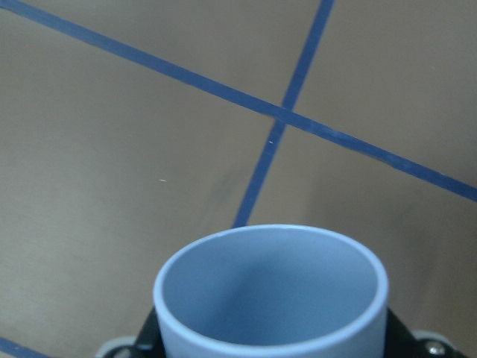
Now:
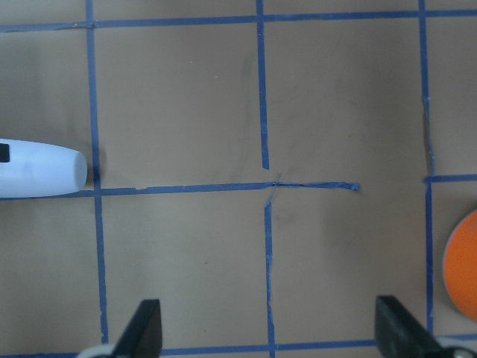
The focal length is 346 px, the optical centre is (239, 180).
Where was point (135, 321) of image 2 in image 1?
on the gripper
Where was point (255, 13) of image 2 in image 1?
[278, 101]
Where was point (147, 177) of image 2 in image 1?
out of view
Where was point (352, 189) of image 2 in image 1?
out of view
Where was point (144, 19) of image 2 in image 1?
[84, 25]
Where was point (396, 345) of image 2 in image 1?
on the gripper
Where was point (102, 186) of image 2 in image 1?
out of view
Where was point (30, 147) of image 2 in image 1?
out of view
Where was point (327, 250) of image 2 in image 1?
out of view
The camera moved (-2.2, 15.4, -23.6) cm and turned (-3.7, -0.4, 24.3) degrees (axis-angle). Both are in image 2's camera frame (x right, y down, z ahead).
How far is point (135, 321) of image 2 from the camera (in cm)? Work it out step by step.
In image 1: it moves with the camera, so can't triangulate
Estimated depth ≈ 12.6 cm
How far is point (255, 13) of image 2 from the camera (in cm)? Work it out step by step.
In image 1: (278, 101)
Lens distortion: small
Corrected for the turn = (278, 101) rotated by (3.7, 0.4, -24.3) degrees = (240, 68)
Shift in y = 68 - 13 = 55 px
Pixels from centre = 68 - 180 = -112 px
Depth = (focal length * move down - pixels from centre * move ahead) / shift = (346 * 15.4 - (-112) * (-23.6)) / 55 = (5328.4 - 2643.2) / 55 = 2685.2 / 55 = 48.8 cm
